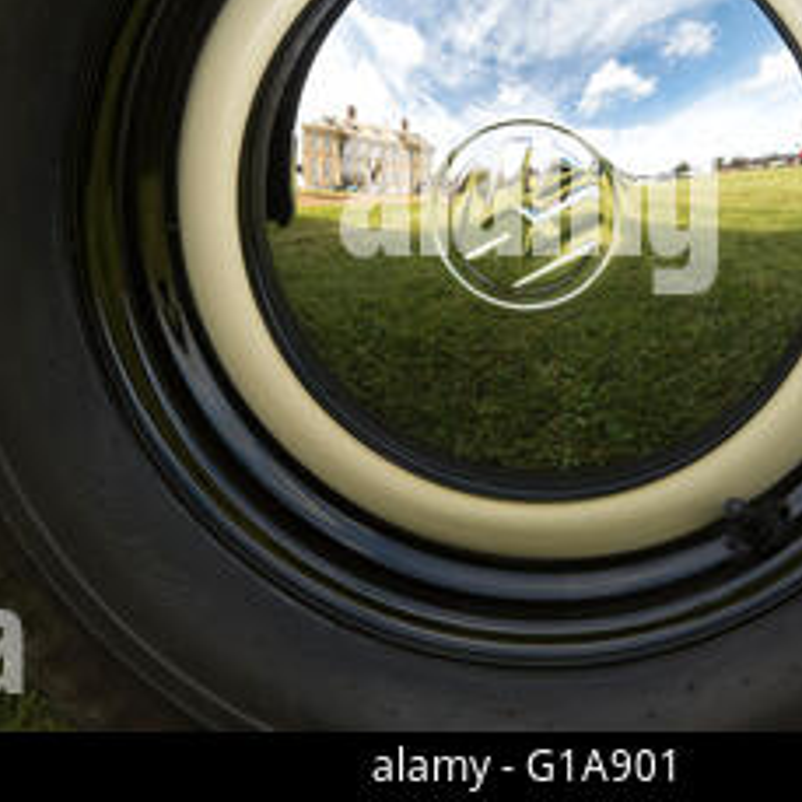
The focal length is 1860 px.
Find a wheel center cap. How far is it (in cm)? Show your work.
Location: (527, 215)
Edges: (432, 183), (618, 243)
Apparent span = √((618 - 432)² + (243 - 183)²) = 195 px
Actual span ≈ 9.2 cm
Distance = focal length × actual span / apparent span = 1860 × 9.2 / 195 = 87.8 cm
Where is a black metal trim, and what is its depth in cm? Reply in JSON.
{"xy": [362, 541], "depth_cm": 88.7}
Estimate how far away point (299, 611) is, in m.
0.851
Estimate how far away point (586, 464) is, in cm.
89.1
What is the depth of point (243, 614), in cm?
84.7
